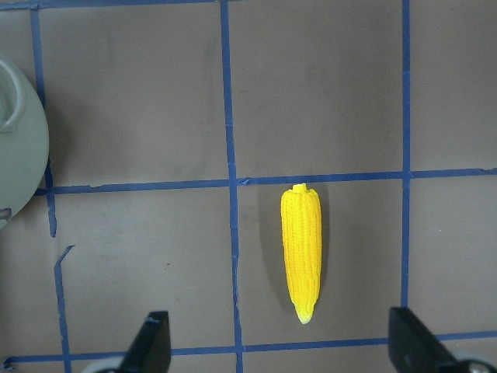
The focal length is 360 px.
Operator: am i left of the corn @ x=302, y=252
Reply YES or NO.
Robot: YES
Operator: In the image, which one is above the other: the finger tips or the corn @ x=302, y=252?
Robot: the corn @ x=302, y=252
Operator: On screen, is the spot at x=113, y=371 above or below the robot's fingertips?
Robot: below
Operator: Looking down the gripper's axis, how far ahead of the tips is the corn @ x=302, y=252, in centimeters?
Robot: 29.0 cm
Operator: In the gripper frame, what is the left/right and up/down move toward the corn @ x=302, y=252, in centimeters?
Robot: right: 5.1 cm / down: 5.4 cm
